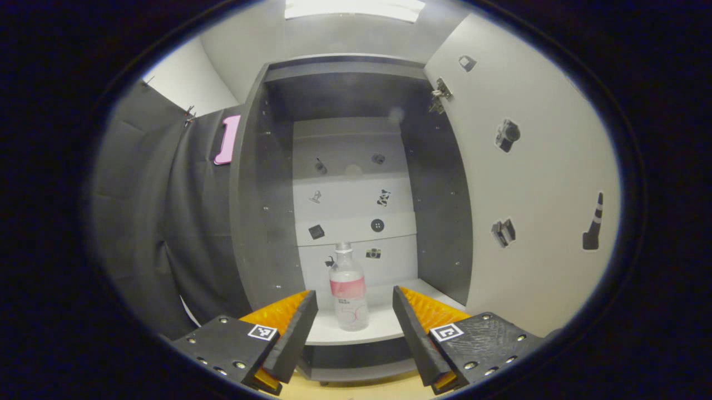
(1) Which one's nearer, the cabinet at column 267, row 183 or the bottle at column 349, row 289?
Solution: the bottle
